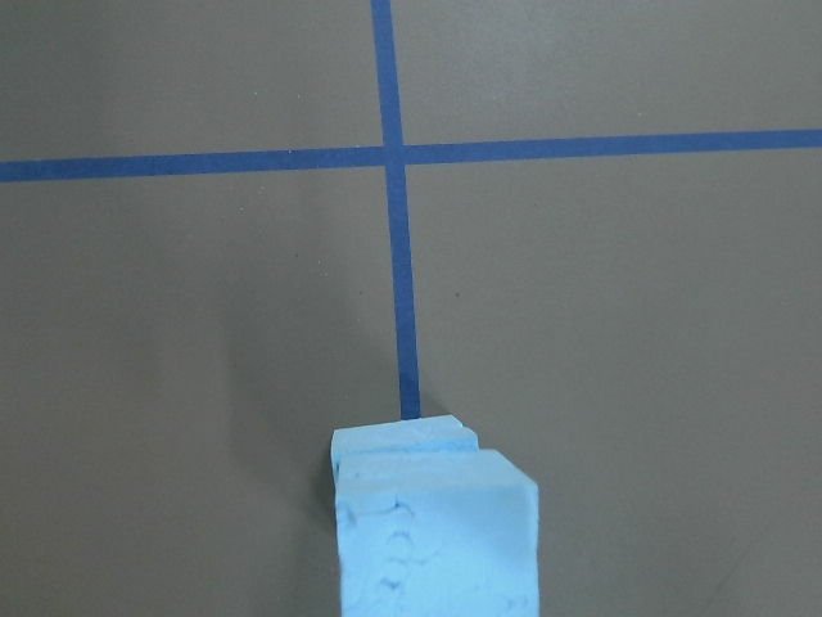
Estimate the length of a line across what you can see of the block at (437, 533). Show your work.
True size ≈ 6.0 cm
Opposite edges: (338, 535), (537, 533)
Apparent size = √((537 - 338)² + (535 - 533)²) = 199 px
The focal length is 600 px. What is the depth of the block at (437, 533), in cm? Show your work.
Distance from the camera = focal length · true size / apparent size = 600 · 6.0 / 199 = 18.1 cm
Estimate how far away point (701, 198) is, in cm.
31.4
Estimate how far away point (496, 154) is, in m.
0.30
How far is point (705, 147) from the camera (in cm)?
31.6
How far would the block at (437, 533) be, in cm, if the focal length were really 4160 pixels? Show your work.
Distance from the camera = focal length · true size / apparent size = 4160 · 6.0 / 199 = 125.4 cm
